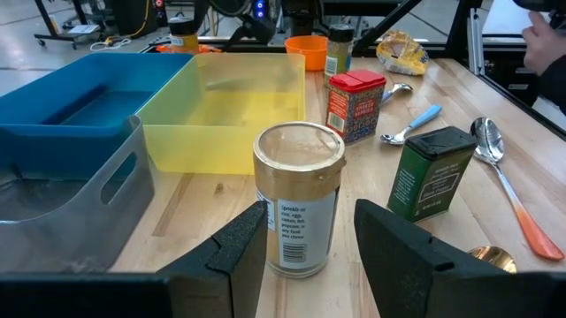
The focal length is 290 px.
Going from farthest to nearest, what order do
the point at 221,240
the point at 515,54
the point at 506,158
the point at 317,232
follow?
1. the point at 515,54
2. the point at 506,158
3. the point at 317,232
4. the point at 221,240

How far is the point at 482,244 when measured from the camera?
257 millimetres

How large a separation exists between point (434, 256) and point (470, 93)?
571 mm

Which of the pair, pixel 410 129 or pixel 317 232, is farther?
pixel 410 129

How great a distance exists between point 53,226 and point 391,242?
0.20 m

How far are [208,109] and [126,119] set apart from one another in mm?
189

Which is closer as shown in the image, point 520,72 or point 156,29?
point 520,72

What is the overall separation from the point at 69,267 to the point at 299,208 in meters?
0.17

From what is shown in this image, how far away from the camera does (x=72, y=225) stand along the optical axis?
190 mm

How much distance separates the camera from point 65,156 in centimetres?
30.7

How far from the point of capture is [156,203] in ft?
0.97

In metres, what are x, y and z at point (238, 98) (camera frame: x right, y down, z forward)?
(-0.083, -0.111, 0.500)

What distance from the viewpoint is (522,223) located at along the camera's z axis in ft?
0.90

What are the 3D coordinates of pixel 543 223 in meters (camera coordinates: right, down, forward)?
(0.251, 0.060, 0.276)

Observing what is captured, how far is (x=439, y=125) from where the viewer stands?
42.3 centimetres

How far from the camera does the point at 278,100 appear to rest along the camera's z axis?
0.50 meters

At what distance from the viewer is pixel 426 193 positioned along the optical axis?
253 mm

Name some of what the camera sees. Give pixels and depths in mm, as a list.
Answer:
- brown-lidded jar (298, 199): 174 mm
